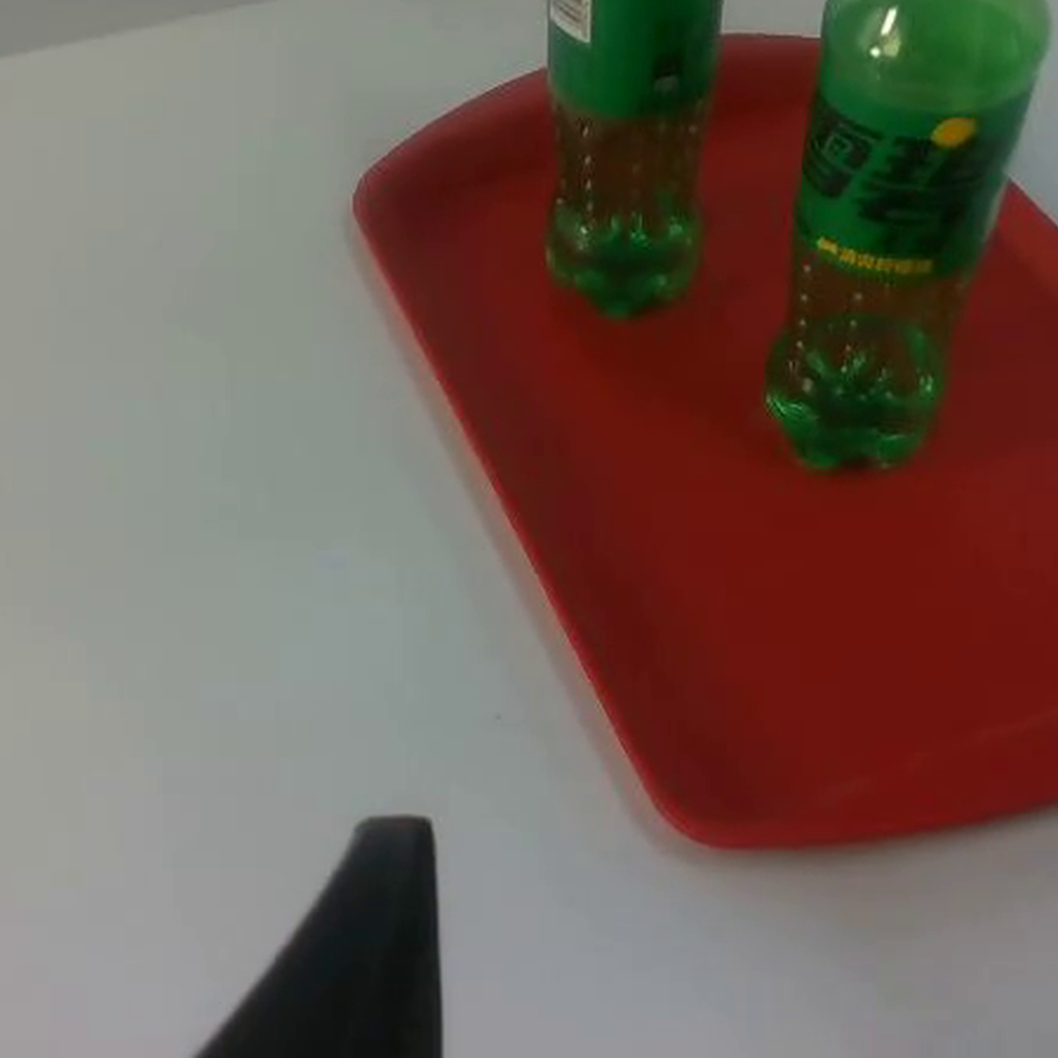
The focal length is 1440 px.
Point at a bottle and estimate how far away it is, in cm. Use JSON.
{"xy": [936, 17], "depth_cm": 38.5}
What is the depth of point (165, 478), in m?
0.532
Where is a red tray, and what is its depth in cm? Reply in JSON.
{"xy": [967, 635], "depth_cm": 47.2}
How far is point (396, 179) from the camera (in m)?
0.618
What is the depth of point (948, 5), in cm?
38.4
